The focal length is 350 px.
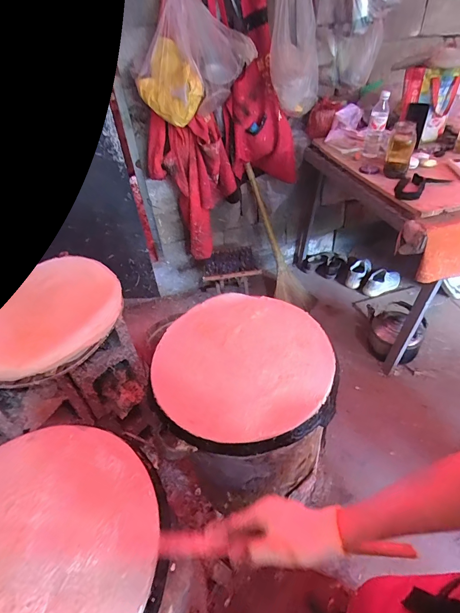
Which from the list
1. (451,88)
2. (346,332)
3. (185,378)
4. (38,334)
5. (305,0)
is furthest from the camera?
(346,332)

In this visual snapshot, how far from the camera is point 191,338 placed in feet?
2.544

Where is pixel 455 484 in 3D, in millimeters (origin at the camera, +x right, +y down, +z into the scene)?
(252, 200, 387)

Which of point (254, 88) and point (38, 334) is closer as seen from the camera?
point (38, 334)

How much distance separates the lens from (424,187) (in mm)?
1165

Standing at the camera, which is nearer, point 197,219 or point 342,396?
point 342,396

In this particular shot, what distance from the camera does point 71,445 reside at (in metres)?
0.596

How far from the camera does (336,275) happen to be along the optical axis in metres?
2.241

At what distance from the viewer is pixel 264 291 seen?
220.6cm

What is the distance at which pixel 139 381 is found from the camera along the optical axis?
1.170 metres

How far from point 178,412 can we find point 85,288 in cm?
48.8

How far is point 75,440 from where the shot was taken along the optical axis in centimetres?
60.4

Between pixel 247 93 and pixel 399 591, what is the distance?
1554 mm

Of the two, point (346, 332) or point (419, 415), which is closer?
point (419, 415)

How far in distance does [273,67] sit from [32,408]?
1.380m

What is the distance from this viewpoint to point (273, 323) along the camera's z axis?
2.615 ft

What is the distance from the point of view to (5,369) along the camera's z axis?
2.512ft

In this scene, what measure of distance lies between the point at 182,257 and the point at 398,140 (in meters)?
1.287

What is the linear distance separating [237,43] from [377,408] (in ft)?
5.135

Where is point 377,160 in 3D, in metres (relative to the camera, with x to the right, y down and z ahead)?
(0.607, -0.599, 1.410)

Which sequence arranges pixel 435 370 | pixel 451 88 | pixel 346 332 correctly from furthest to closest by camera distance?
pixel 346 332, pixel 435 370, pixel 451 88

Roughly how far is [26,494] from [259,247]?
1.860 meters

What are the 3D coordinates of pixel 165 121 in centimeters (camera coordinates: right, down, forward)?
(-26.5, -75.7, 141.1)
